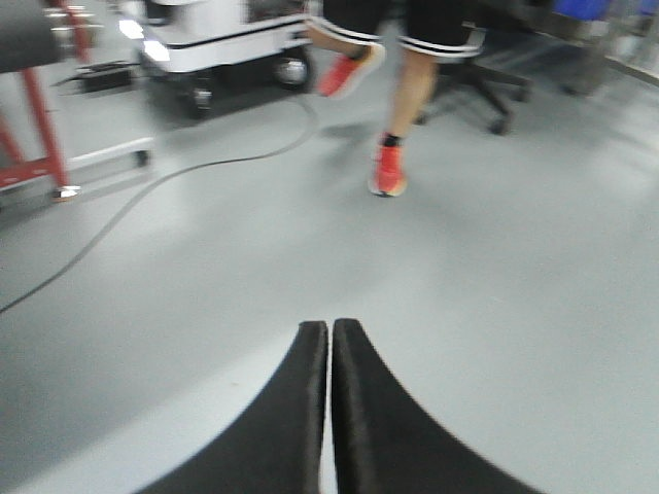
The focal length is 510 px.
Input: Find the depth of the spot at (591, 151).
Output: Roughly 7.0 feet.
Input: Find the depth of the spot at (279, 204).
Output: Roughly 5.7 feet.
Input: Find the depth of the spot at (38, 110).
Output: Roughly 4.9 feet.
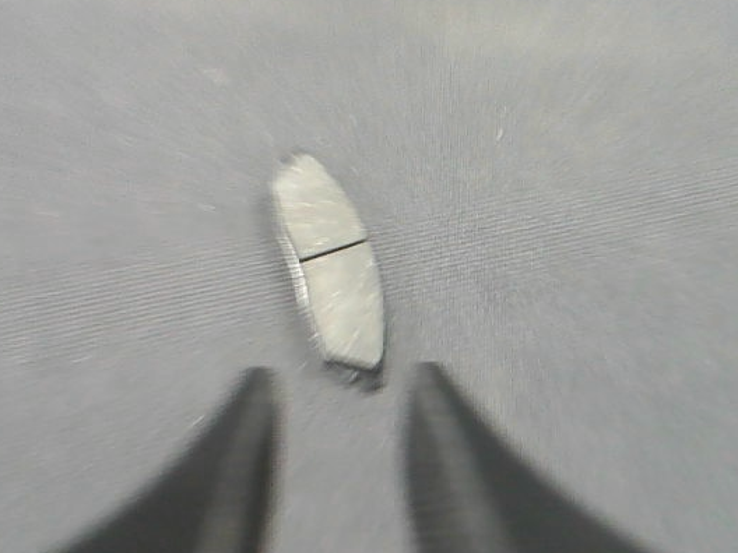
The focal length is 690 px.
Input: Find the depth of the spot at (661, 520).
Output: Roughly 1.0 feet.
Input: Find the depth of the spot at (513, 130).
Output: Roughly 1.2 feet.
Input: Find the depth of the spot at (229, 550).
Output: Roughly 0.2 feet.
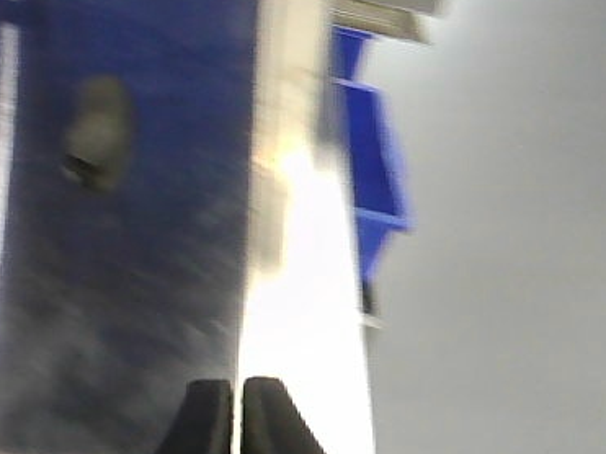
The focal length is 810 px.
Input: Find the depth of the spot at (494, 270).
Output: Roughly 5.3 feet.
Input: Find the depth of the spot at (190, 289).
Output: Roughly 1.2 feet.
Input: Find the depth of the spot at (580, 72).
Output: Roughly 7.5 feet.
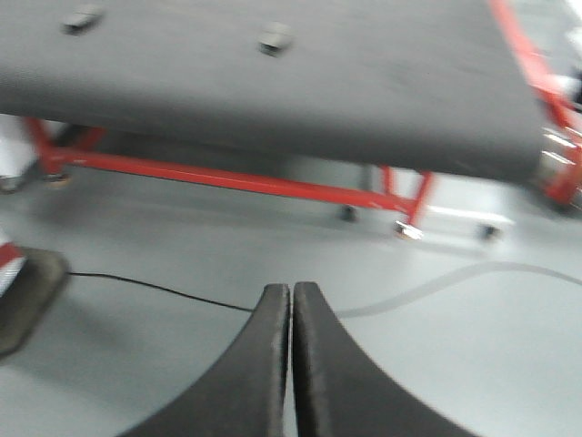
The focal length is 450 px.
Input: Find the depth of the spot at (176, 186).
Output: Roughly 5.7 feet.
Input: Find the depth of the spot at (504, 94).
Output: Roughly 2.3 feet.
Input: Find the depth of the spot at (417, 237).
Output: Roughly 5.5 feet.
